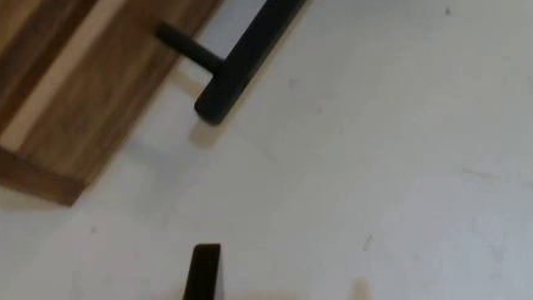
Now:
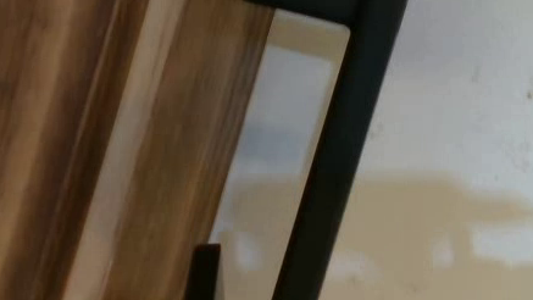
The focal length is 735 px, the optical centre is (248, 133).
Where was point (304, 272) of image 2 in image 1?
[270, 17]
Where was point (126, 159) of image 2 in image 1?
out of view
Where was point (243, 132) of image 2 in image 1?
out of view
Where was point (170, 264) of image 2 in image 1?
[180, 3]
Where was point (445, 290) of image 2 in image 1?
[347, 102]
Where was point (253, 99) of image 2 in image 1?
out of view
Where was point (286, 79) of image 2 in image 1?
out of view
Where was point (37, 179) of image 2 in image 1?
out of view
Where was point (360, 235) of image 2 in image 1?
[302, 54]
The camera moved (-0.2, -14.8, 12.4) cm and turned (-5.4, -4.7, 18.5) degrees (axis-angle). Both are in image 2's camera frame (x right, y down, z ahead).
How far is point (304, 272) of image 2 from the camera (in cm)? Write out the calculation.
Match in image 1: (270, 17)
Lens distortion: small
Without the rotation = (270, 17) rotated by (5.4, 4.7, -18.5) degrees = (280, -65)
Disparity in y = -65 - 272 = -337 px
Pixels from centre = -65 - 133 = -198 px
Depth = (focal length × move down - pixels from centre × move ahead) / disparity = (735 × (-14.8) - (-198) × 12.4) / (-337) = (-10878 - (-2455.2)) / (-337) = -8422.8 / (-337) = 25.0 cm
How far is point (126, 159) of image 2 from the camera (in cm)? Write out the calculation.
Match in image 1: out of view, so can't triangulate
Estimated depth ≈ 21.4 cm
